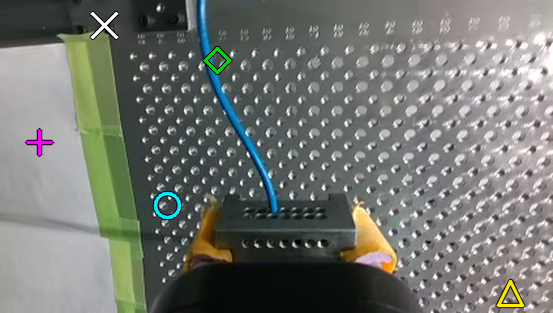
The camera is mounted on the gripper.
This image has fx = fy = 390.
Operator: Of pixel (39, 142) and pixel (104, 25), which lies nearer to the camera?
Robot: pixel (104, 25)
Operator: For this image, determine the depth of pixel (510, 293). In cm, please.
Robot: 34.5 centimetres
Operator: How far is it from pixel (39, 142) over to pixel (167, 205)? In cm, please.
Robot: 15.9 centimetres
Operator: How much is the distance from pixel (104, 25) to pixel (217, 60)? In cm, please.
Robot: 11.4 centimetres
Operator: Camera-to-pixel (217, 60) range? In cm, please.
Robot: 34.9 centimetres
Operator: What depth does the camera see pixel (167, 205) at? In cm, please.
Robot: 40.8 centimetres
